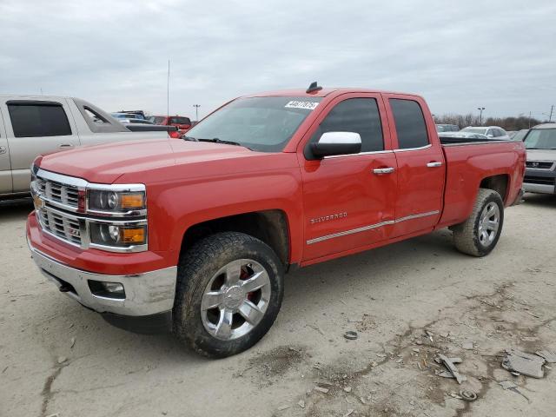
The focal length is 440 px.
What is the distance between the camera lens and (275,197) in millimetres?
3064

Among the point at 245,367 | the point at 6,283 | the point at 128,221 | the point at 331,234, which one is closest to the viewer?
the point at 128,221

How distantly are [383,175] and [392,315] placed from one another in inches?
46.8

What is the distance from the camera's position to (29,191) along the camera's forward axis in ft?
22.7

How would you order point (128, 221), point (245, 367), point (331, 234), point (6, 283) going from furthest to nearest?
1. point (6, 283)
2. point (331, 234)
3. point (245, 367)
4. point (128, 221)

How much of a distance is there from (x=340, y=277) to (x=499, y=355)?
5.75ft

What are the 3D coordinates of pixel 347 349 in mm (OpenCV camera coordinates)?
(498, 1005, 3164)

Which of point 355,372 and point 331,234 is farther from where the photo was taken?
point 331,234

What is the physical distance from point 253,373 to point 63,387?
45.0 inches

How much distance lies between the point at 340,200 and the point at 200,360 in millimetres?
1585

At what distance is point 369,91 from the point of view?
406 centimetres

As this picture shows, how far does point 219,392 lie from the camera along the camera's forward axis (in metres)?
2.66

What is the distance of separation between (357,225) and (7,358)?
272cm

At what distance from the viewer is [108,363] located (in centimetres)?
295

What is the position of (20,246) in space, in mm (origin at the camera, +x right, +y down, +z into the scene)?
(-3108, 456, 5363)

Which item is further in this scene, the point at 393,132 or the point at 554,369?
the point at 393,132

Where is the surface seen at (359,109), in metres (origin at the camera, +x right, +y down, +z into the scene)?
(0.71, -0.87, 3.91)

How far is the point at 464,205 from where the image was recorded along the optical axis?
193 inches

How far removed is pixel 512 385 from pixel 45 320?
337 centimetres

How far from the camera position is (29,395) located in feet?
8.50

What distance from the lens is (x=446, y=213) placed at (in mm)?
4699

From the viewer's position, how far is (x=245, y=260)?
9.74 feet

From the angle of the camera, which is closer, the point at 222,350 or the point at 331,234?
the point at 222,350
